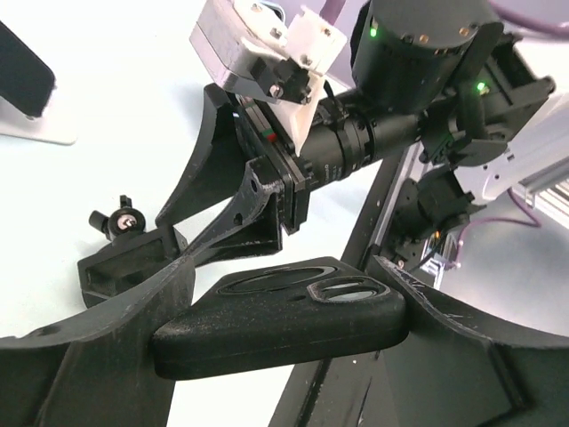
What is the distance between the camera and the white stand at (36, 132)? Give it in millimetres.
453 millimetres.
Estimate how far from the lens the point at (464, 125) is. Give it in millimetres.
234 millimetres.
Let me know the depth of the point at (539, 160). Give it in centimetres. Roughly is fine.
40 centimetres.
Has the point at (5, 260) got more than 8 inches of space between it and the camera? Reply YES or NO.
YES.
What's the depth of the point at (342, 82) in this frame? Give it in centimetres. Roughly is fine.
74 centimetres.
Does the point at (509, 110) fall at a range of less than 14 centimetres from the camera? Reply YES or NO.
NO.
